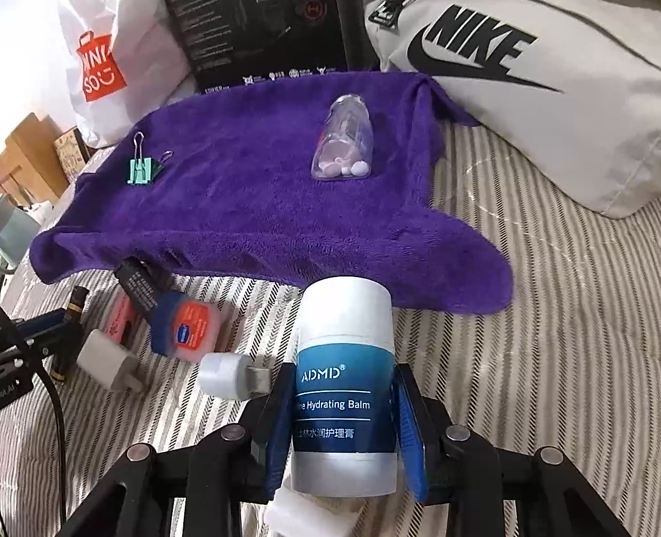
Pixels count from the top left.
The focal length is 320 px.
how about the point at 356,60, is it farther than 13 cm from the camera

yes

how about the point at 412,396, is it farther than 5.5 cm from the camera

yes

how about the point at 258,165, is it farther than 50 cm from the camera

no

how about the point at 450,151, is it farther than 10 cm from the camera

yes

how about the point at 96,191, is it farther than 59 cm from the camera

no

